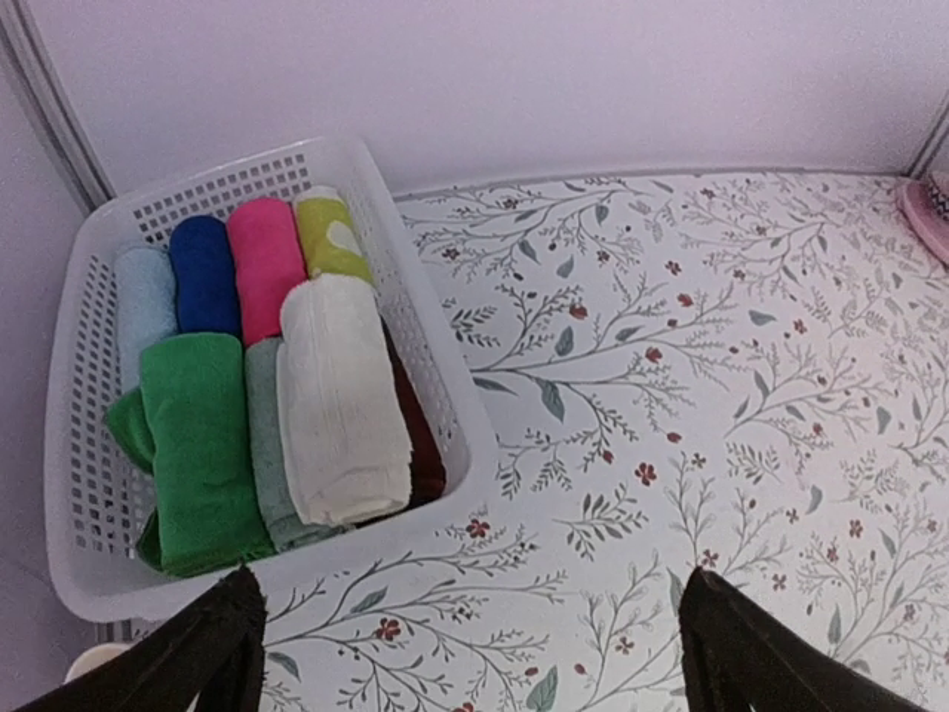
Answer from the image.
Out of the cream towel near (x=344, y=433) and the white basket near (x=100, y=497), which is closer to the end effector? Format: JSON -> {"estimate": "cream towel"}
how far sideways is the green towel near (x=205, y=527) from the tool tip
Give it in mm. Format: JSON Count left as positive. -> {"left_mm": 152}
